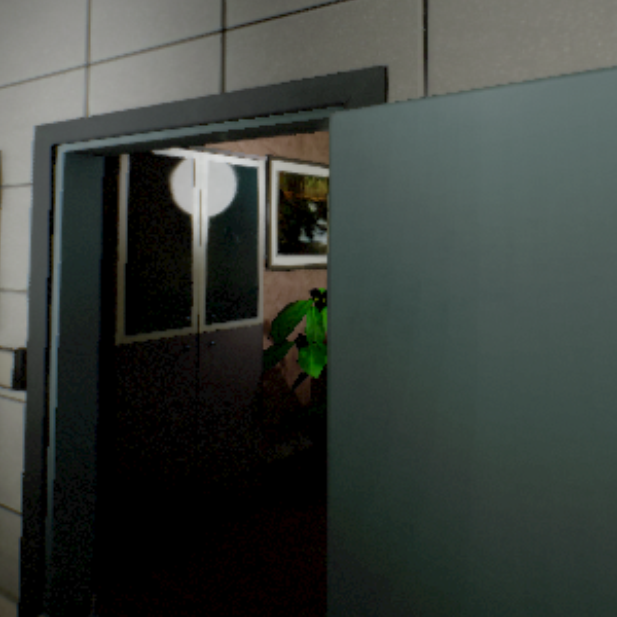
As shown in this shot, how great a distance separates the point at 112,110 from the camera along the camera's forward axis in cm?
267

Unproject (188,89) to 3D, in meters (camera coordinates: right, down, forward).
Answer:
(-0.44, -0.82, 2.38)

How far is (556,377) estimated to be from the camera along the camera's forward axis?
4.82 ft

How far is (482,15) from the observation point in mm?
1641

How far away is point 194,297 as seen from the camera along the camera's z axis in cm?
383

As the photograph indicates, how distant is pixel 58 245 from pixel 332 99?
156 centimetres

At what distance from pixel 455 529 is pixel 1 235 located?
2554mm

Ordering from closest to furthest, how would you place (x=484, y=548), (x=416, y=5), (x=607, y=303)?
(x=607, y=303)
(x=484, y=548)
(x=416, y=5)

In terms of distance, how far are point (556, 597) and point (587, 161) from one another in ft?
3.15

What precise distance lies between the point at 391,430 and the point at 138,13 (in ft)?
6.19

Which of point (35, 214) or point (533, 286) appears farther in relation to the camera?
point (35, 214)

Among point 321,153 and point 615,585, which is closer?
point 615,585

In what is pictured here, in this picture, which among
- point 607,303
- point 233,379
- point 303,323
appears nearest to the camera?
point 607,303

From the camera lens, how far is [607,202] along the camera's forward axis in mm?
1344

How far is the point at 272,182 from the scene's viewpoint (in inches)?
199

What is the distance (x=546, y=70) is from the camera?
155cm

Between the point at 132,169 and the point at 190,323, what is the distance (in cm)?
93

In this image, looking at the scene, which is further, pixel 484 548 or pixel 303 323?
pixel 303 323

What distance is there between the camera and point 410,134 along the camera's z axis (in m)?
1.68

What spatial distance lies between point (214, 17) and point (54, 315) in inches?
58.5

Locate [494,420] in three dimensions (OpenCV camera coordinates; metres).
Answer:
(0.45, 0.25, 1.59)

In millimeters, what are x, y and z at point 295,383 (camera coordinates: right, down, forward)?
(-78, 513, 5042)

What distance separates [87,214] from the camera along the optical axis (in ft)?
9.89
